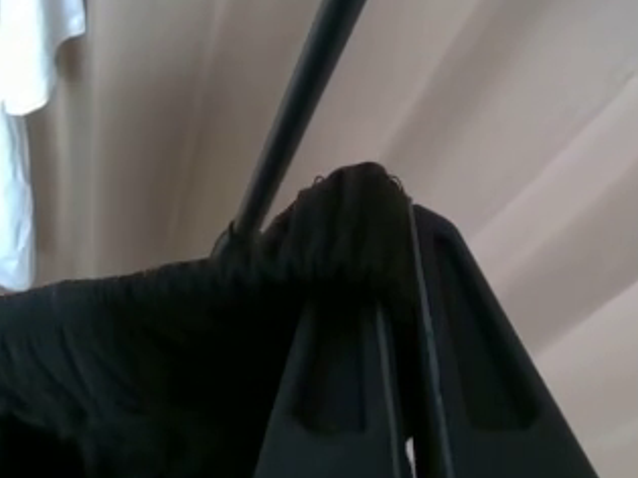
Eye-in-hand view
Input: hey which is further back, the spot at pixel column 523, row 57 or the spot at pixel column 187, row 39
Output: The spot at pixel column 187, row 39.
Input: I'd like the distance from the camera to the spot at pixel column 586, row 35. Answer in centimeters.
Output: 52.6 cm.
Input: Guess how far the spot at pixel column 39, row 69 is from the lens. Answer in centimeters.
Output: 59.5 cm.
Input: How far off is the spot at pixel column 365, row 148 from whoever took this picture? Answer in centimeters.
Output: 74.1 cm.
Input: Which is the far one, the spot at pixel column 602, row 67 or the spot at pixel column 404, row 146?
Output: The spot at pixel column 404, row 146.
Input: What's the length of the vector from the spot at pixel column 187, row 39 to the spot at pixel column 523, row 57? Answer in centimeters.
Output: 34.6 cm.
